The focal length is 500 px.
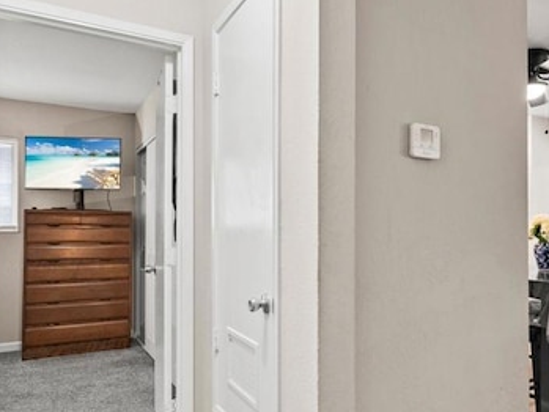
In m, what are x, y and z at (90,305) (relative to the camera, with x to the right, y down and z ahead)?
(-1.69, 0.94, 4.85)

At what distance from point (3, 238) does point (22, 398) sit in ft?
6.41

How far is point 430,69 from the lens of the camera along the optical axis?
66.7 inches

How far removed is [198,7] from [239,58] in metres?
0.72

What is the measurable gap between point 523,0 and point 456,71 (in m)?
0.52

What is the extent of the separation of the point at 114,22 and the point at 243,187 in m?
1.04

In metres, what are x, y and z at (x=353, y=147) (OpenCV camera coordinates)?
(0.23, -0.17, 1.43)

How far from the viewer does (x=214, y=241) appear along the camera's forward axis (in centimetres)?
225

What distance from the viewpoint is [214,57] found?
2.32 meters

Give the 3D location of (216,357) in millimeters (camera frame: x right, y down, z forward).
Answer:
(-247, 669, 2194)

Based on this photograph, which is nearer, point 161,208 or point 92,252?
point 161,208

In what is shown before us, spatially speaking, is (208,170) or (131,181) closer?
(208,170)

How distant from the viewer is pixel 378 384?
1517 mm

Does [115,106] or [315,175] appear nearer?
[315,175]

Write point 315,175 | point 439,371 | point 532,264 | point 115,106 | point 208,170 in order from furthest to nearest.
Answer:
1. point 115,106
2. point 532,264
3. point 208,170
4. point 439,371
5. point 315,175

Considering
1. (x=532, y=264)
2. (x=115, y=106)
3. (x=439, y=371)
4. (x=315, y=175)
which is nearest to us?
(x=315, y=175)

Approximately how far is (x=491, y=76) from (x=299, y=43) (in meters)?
0.82

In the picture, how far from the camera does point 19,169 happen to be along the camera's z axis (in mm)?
5121

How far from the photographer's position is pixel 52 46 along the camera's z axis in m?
3.75

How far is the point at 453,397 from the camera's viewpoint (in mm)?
1661

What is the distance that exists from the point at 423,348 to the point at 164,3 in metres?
1.97

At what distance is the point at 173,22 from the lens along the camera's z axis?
98.8 inches

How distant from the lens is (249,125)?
1.90 meters
